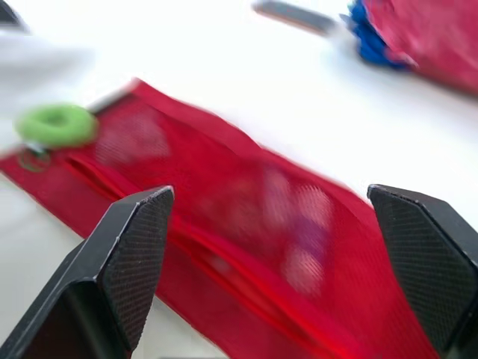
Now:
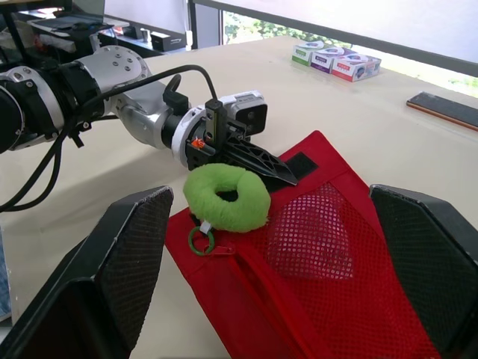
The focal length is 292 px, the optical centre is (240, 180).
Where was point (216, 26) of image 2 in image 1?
out of view
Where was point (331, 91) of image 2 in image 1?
[183, 0]
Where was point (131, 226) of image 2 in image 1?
on the gripper
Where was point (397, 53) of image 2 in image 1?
out of view
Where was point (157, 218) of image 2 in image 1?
on the gripper
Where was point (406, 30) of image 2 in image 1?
out of view
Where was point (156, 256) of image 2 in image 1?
on the gripper
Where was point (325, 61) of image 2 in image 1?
out of view
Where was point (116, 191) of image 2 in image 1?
out of view
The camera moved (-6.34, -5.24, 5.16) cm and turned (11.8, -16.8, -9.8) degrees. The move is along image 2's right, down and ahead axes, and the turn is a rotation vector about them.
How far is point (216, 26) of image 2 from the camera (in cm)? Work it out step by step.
Same point in image 1: out of view, so can't triangulate
Estimated depth ~ 142.0 cm
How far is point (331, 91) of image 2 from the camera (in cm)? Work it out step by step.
Same point in image 1: (183, 0)
Lens distortion: small
Without the rotation = (183, 0) rotated by (-11.8, 16.8, 9.8) degrees = (294, 75)
Parallax in x = 294 - 331 = -37 px
Pixels from centre = 294 - 240 = 54 px
Depth = (focal length * move right - pixels from centre * move ahead) / parallax = (292 * (-6.34) - 54 * 5.16) / (-37) = (-1851.28 - 278.64) / (-37) = -2129.92 / (-37) = 57.6 cm
